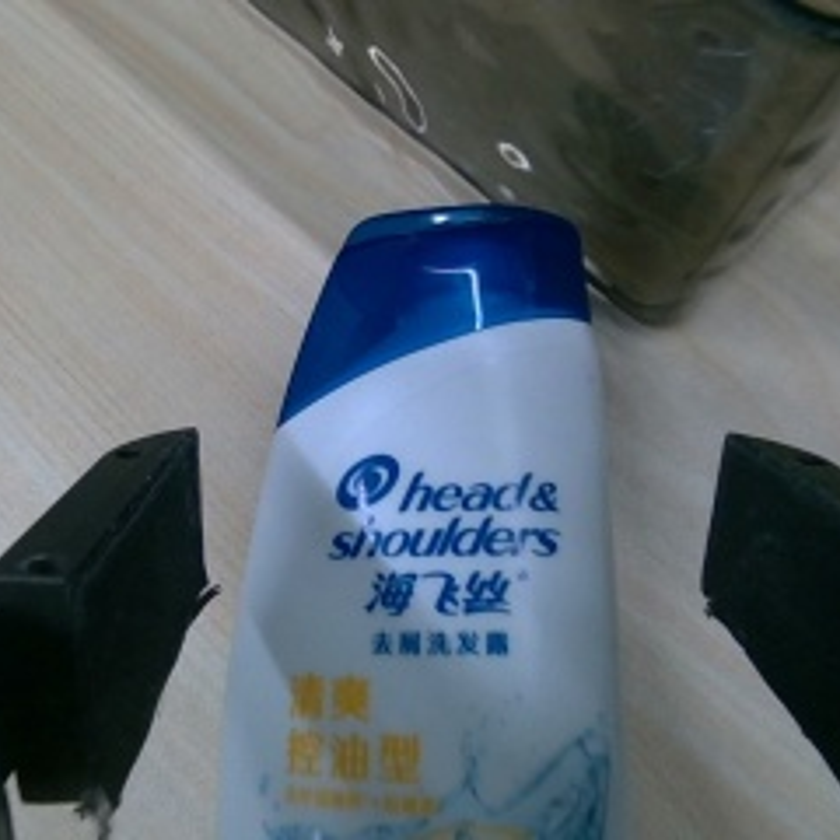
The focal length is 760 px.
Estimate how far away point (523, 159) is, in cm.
14.0
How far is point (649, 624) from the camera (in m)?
0.137
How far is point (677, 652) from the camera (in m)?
0.135
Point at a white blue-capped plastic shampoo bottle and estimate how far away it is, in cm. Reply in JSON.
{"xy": [425, 684], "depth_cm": 10.2}
